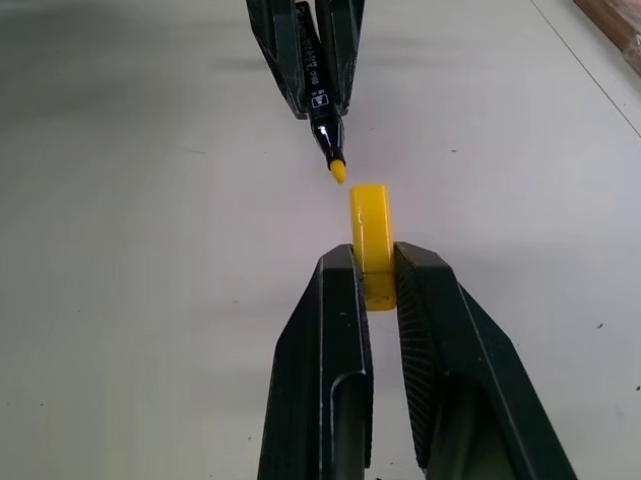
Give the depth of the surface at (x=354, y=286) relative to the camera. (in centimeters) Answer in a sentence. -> Measured from the camera, the surface at (x=354, y=286) is 7.5 cm away.
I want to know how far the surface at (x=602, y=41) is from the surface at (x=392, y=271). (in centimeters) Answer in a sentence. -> A straight line from the surface at (x=602, y=41) to the surface at (x=392, y=271) would be 32.5 cm long.
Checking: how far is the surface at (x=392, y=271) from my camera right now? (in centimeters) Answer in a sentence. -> The picture puts the surface at (x=392, y=271) at a depth of 9.5 cm.
